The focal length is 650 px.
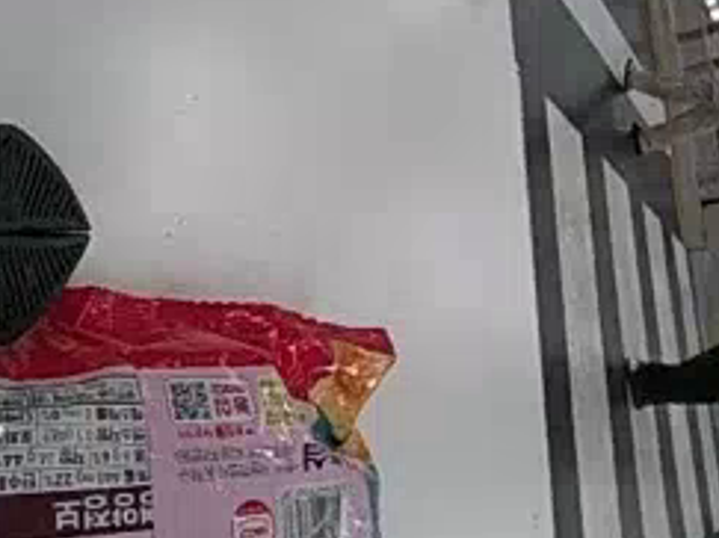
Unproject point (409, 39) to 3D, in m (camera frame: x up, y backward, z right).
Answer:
(0.144, -0.402, 0.030)

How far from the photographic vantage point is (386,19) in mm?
381

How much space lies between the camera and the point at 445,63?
0.436 meters

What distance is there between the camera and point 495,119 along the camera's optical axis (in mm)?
494

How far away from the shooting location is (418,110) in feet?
1.309

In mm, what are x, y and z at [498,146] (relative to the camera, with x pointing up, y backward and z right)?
(92, -493, 101)

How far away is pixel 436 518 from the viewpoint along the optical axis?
1.154ft

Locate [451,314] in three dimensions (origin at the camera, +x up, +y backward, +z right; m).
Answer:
(-0.027, -0.396, 0.053)

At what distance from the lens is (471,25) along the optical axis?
0.482m

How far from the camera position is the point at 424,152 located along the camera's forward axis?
39.7cm

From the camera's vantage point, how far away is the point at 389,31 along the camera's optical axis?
383 mm

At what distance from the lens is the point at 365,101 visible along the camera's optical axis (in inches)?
13.79
